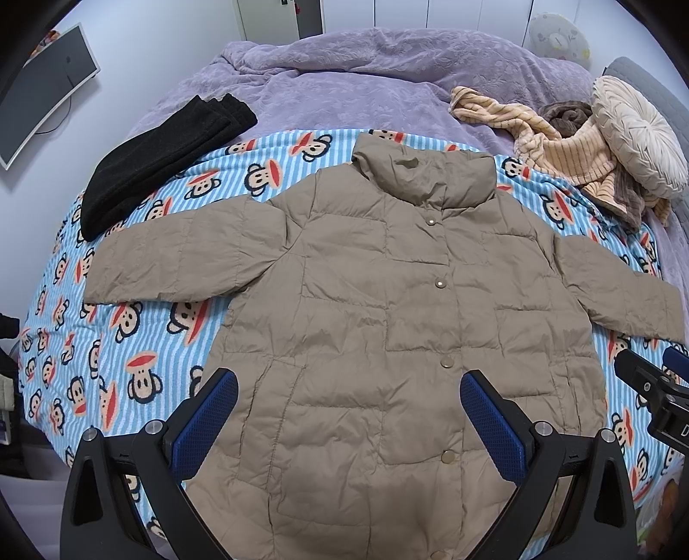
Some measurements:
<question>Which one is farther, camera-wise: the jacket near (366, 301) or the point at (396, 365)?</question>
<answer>The jacket near (366, 301).</answer>
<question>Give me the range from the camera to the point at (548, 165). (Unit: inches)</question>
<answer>16.6 inches.</answer>
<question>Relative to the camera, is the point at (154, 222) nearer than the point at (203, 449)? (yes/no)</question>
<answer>No.</answer>
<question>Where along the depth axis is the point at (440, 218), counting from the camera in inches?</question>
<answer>14.4 inches.</answer>
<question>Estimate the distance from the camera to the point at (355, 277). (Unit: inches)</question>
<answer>12.7 inches.</answer>
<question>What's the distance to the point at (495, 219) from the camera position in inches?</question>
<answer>14.0 inches.</answer>
